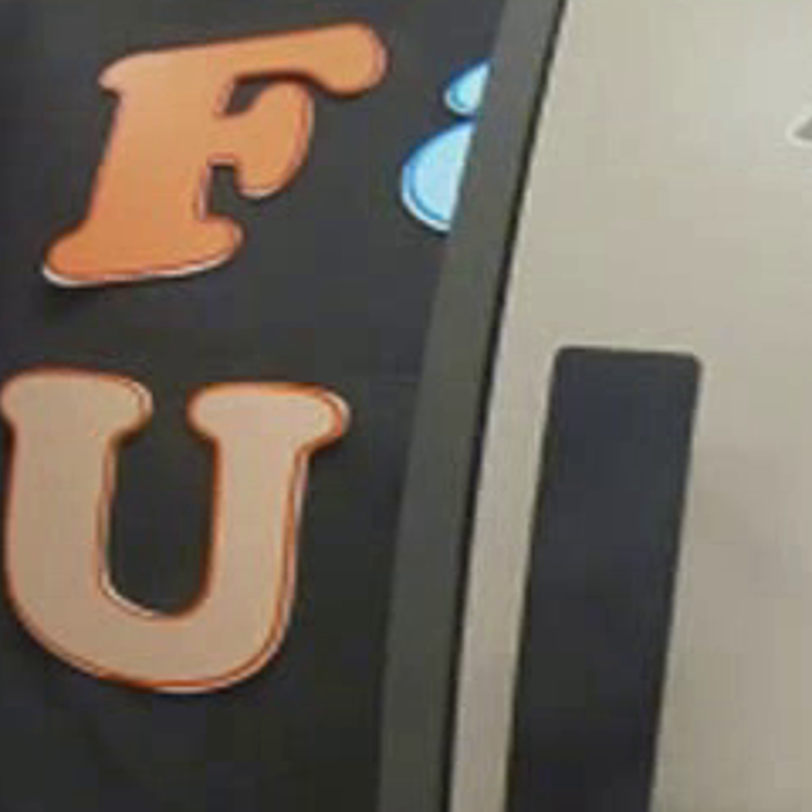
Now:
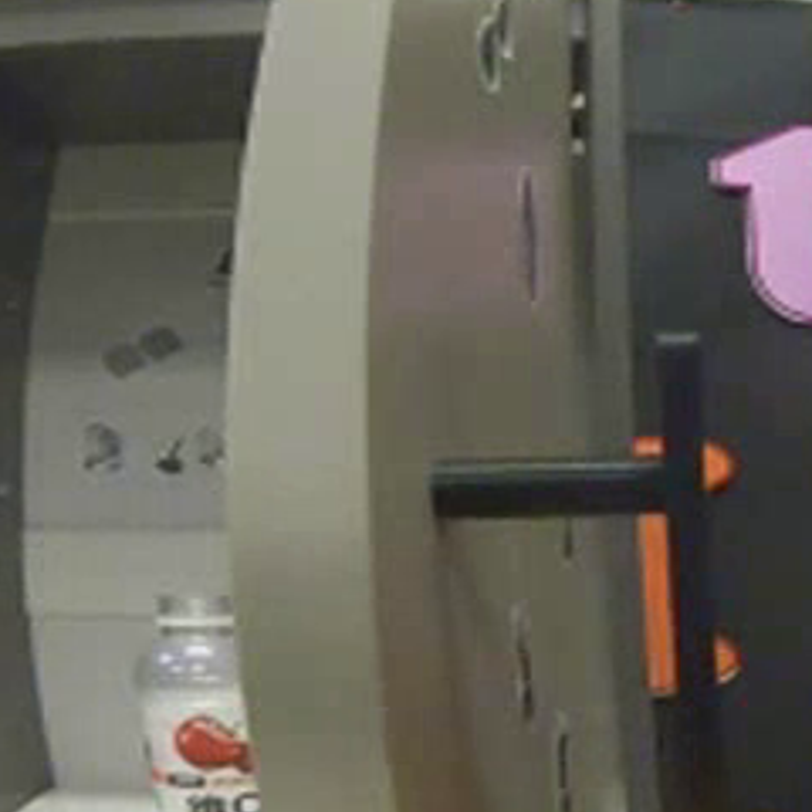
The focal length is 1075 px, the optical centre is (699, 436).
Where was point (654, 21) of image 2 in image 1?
out of view
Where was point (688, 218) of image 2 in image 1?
out of view
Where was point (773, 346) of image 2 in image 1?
out of view
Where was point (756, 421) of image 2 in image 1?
out of view
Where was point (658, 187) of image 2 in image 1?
out of view
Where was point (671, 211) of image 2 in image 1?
out of view
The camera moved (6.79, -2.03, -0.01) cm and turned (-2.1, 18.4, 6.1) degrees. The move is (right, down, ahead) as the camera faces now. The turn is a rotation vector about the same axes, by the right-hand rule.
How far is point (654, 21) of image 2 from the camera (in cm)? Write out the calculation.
Match in image 1: out of view, so can't triangulate
Estimated depth ≈ 112.1 cm
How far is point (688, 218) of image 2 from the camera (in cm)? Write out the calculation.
Match in image 1: out of view, so can't triangulate
Estimated depth ≈ 108.5 cm
